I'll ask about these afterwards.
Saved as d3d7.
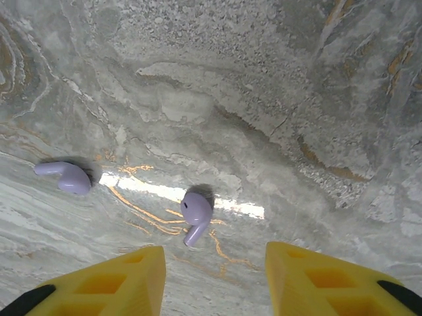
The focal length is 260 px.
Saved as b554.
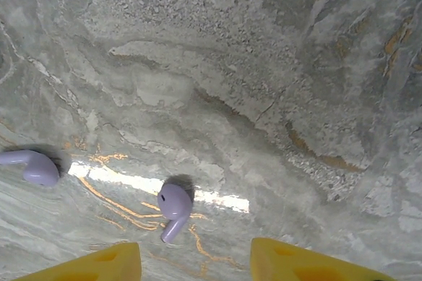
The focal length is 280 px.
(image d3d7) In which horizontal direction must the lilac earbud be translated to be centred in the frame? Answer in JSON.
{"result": "right"}

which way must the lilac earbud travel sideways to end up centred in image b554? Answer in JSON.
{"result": "right"}

